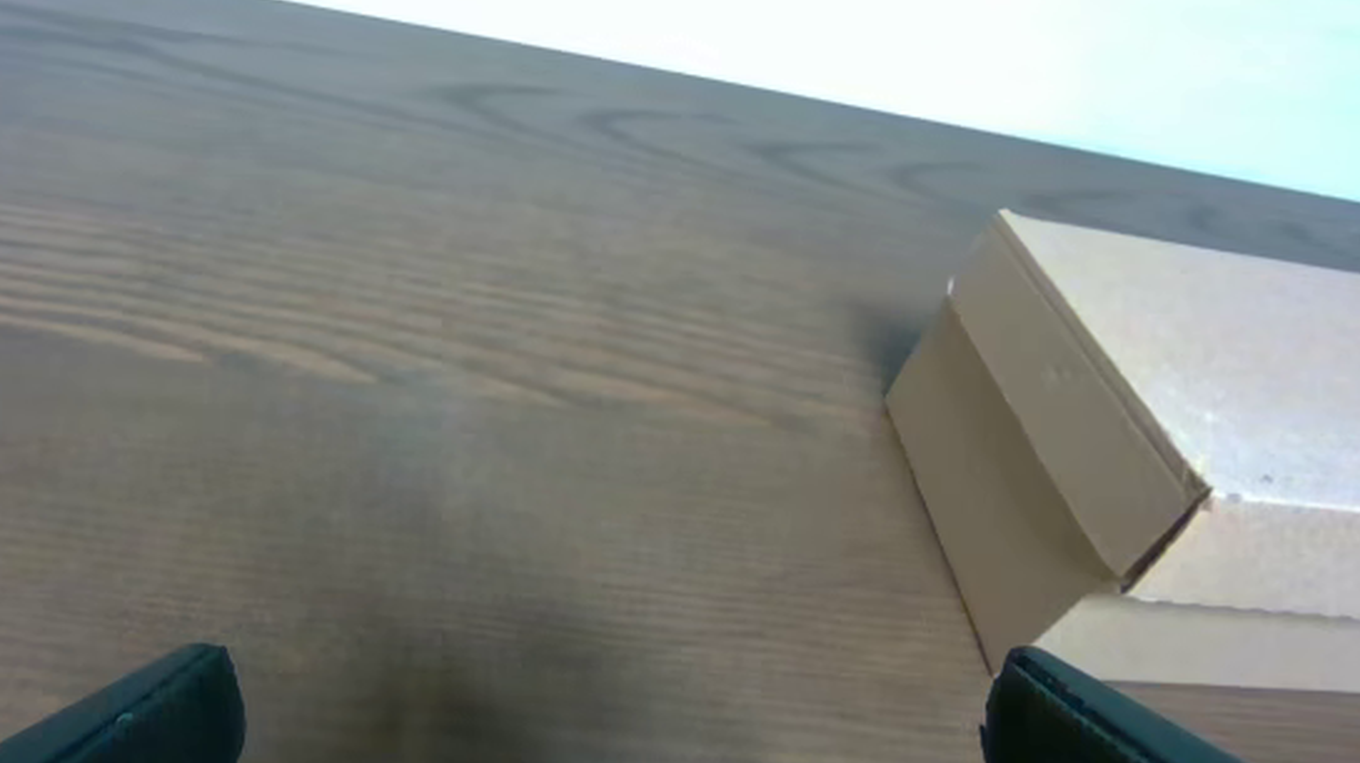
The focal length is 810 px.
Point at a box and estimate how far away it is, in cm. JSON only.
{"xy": [1146, 387], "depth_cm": 22.5}
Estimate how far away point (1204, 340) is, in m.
0.251
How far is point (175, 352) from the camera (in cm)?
30.1
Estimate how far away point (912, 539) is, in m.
0.308
